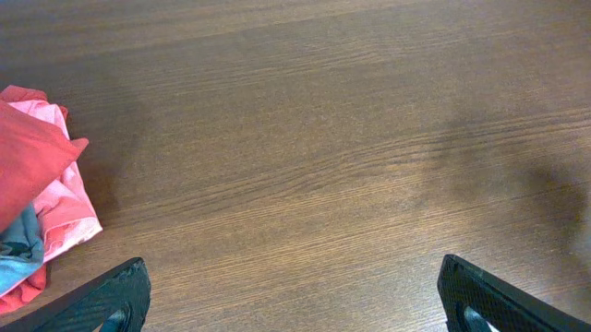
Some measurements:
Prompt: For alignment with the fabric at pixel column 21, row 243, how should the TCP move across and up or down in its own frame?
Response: 24.2 cm left and 10.4 cm down

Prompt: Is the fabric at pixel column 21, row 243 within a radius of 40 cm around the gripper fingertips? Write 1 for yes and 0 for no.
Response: 1

